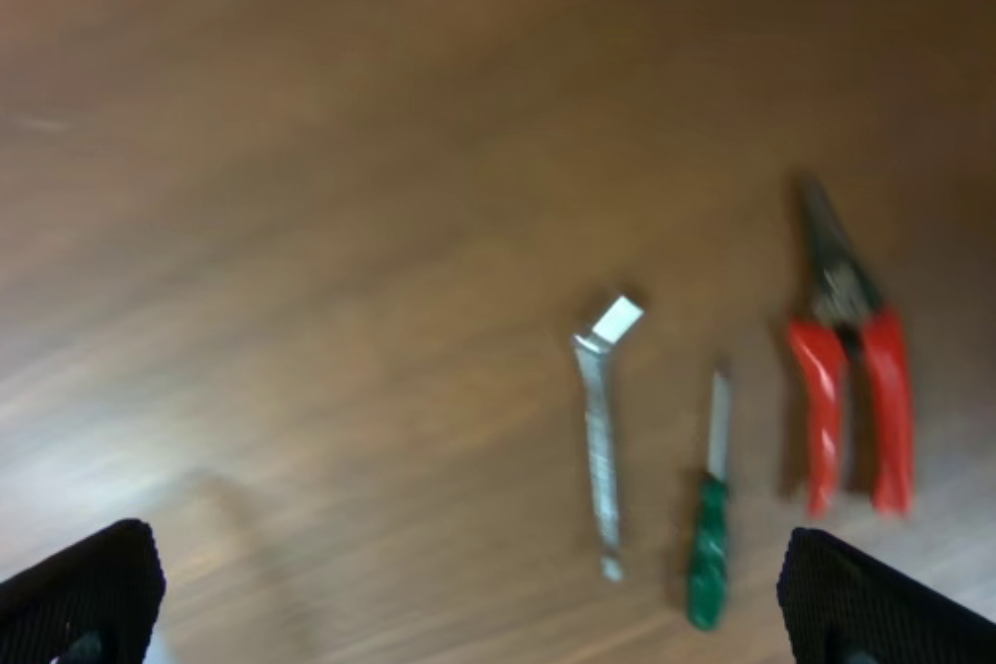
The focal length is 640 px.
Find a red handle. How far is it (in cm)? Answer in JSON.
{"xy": [815, 340], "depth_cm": 31.4}
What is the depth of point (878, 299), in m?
0.315
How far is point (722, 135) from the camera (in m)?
0.336
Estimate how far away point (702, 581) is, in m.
0.313
